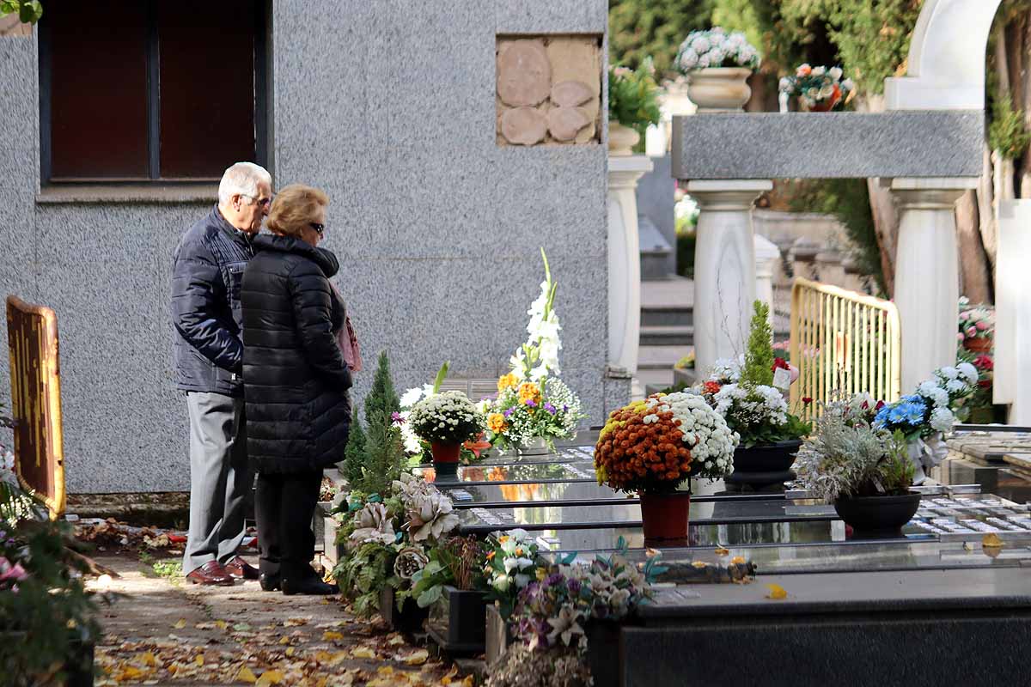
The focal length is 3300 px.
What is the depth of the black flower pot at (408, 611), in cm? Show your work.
Edges: (379, 601), (423, 625)
Actual size ~ 18.0 cm
Size in pixels = sqrt((423 - 379)**2 + (625 - 601)**2) = 50 px
Distance from the camera = focal length * actual size / size in pixels = 3300 * 18.0 / 50 = 1188.0 cm
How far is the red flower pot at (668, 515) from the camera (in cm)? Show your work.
Edges: (665, 492), (665, 546)
Actual size ~ 18.0 cm
Size in pixels = 546 - 492 = 54 px
Distance from the camera = focal length * actual size / size in pixels = 3300 * 18.0 / 54 = 1100.0 cm
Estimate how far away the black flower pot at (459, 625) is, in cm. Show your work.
Edges: (453, 586), (453, 654)
Actual size ~ 21.8 cm
Size in pixels = 654 - 586 = 68 px
Distance from the camera = focal length * actual size / size in pixels = 3300 * 21.8 / 68 = 1057.9 cm
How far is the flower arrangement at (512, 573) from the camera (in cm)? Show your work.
Edges: (510, 530), (510, 617)
Actual size ~ 25.9 cm
Size in pixels = 617 - 530 = 87 px
Distance from the camera = focal length * actual size / size in pixels = 3300 * 25.9 / 87 = 982.4 cm
